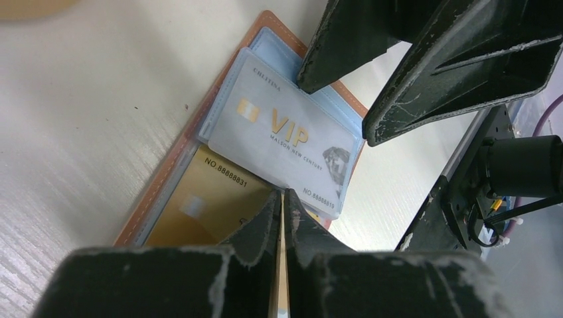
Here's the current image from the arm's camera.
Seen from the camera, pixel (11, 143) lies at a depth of 98 mm.
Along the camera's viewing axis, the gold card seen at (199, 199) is 129 mm out.
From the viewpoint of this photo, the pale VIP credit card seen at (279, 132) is 152 mm away.
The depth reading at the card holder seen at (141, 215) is 117 mm.
